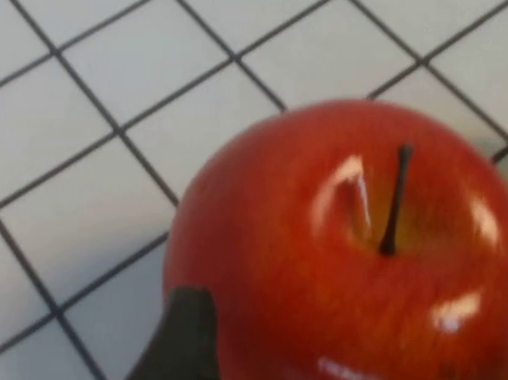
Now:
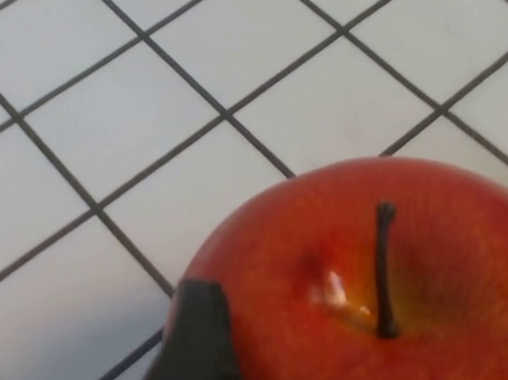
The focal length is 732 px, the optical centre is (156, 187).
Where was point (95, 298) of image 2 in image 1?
[114, 202]
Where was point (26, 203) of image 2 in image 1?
[60, 123]
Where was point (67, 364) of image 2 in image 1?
[88, 253]
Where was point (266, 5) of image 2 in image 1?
out of view
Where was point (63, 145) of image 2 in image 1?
[94, 76]
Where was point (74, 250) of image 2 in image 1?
[99, 163]
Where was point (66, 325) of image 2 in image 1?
[89, 223]
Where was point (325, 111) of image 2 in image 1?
[320, 57]
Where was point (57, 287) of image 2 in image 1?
[83, 192]
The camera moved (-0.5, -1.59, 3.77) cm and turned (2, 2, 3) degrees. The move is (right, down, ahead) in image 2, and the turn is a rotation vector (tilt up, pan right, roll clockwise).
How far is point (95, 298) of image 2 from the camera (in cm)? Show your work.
Same point in image 1: (114, 202)
Lens distortion: small
Corrected for the turn = (114, 202) rotated by (-2, -2, -3) degrees = (90, 231)
Parallax in y = 231 − 298 = -67 px
Pixels from centre = 231 − 187 = 44 px
Depth = (focal length × move down − pixels from centre × move ahead) ÷ parallax = (732 × (-1.59) − 44 × 3.77) ÷ (-67) = (-1163.88 − 165.88) ÷ (-67) = -1329.76 ÷ (-67) = 19.8 cm
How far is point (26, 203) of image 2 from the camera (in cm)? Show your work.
Same point in image 1: (60, 123)
Lens distortion: small
Corrected for the turn = (60, 123) rotated by (-2, -2, -3) degrees = (32, 154)
Parallax in y = 154 − 203 = -49 px
Pixels from centre = 154 − 187 = -33 px
Depth = (focal length × move down − pixels from centre × move ahead) ÷ parallax = (732 × (-1.59) − (-33) × 3.77) ÷ (-49) = (-1163.88 − (-124.41)) ÷ (-49) = -1039.47 ÷ (-49) = 21.2 cm
